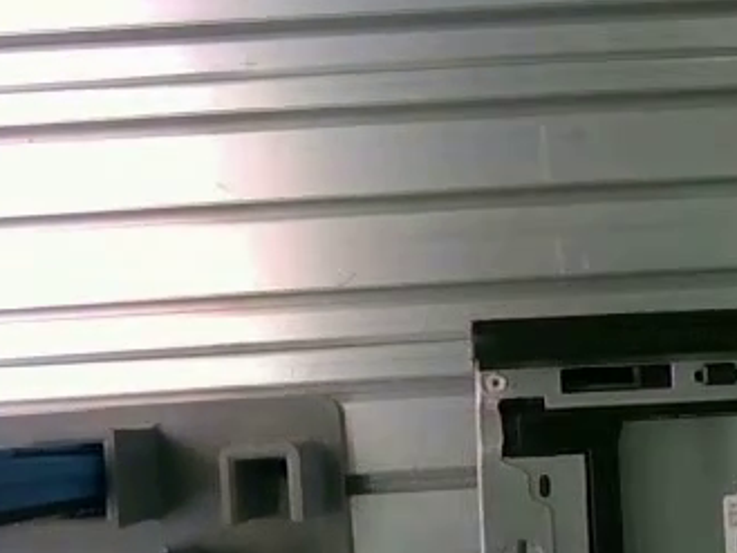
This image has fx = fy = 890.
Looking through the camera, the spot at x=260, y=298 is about 0.39 m away.
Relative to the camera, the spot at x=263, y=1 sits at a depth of 0.41 m.
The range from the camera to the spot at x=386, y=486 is 0.37 m.
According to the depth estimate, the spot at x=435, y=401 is 0.37 m from the camera.
